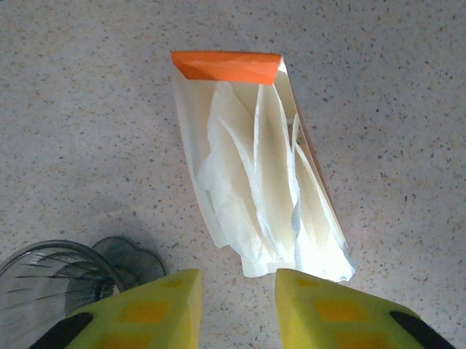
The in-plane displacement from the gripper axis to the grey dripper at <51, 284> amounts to 5.2 in to the left and 3.4 in down.
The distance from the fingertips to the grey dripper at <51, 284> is 6.9 in.
